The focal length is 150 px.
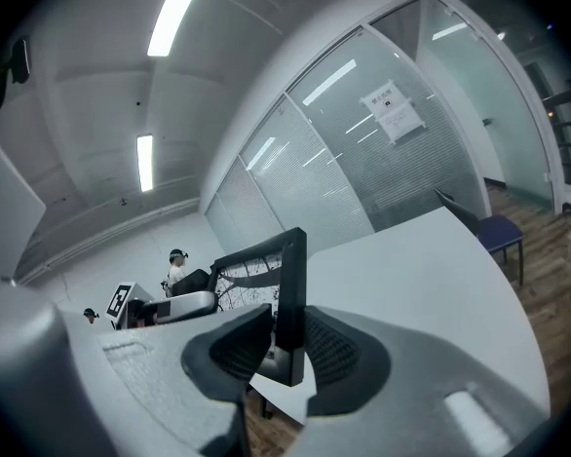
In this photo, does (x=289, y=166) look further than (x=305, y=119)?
Yes

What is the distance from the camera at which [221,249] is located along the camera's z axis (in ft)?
11.78

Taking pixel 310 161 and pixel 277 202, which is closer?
pixel 310 161

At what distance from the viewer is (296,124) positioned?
1.47 m

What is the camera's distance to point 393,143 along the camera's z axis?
1.03m

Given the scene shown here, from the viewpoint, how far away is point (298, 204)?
1849 millimetres

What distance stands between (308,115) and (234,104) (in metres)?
1.31

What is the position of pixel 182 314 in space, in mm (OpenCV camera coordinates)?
(-113, 94, 128)

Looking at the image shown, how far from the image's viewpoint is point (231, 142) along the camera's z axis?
2123 millimetres

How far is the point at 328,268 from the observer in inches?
33.22

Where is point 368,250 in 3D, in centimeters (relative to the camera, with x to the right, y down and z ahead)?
(45.6, 12.0, 74.2)

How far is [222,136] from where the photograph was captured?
7.194 ft

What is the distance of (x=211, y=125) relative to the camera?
223.4cm

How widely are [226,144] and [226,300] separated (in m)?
2.70

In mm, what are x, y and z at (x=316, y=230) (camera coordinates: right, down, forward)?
(386, 24, 1830)

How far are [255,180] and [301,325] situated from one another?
2.23 metres

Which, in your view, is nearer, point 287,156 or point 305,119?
point 305,119

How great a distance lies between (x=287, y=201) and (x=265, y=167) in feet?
1.87

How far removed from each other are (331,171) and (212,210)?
2810 mm

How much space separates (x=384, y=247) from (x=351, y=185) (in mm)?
917

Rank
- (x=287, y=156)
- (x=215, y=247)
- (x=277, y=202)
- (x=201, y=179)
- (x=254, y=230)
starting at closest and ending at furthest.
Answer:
1. (x=287, y=156)
2. (x=277, y=202)
3. (x=254, y=230)
4. (x=201, y=179)
5. (x=215, y=247)

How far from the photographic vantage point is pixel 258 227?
2466mm

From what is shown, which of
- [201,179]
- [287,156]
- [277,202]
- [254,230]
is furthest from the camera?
[201,179]
